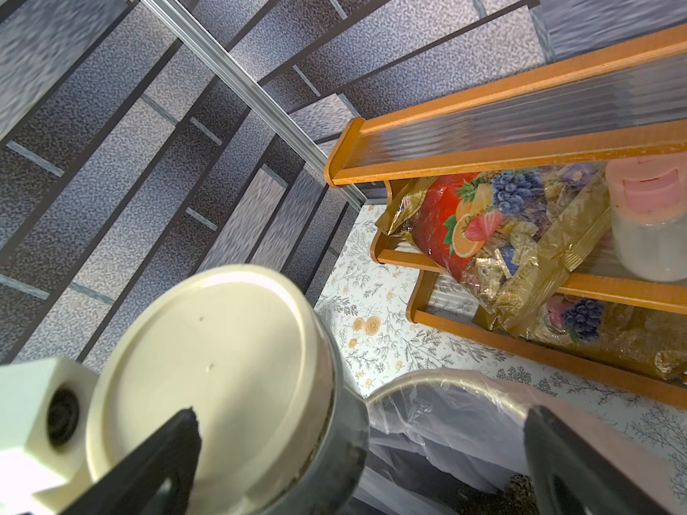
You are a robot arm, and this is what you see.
Q: How far do the arm's fingertips sit from the lid at x=653, y=183?
[A] 130 millimetres [B] 250 millimetres
A: B
Q: How far do the arm's fingertips sit from the jar at x=663, y=230?
[A] 536 millimetres [B] 1053 millimetres [C] 273 millimetres [D] 2068 millimetres
A: C
Q: How far do the arm's fingertips sit from the fruit-print bag at x=509, y=228?
[A] 145 millimetres [B] 630 millimetres [C] 302 millimetres [D] 1311 millimetres
A: C
